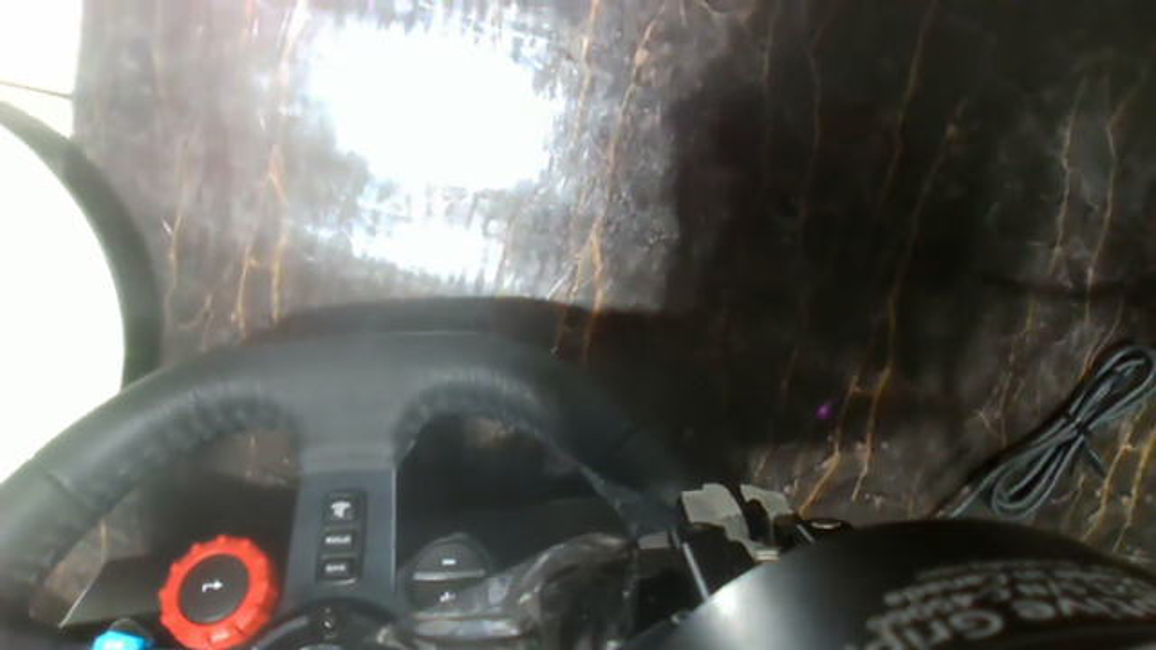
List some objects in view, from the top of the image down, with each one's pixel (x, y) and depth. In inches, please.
- white round object: [62, 327], 14.3 in
- black steering wheel: [353, 407], 11.5 in
- coiled black cable: [1023, 477], 16.6 in
- black round object: [217, 585], 10.4 in

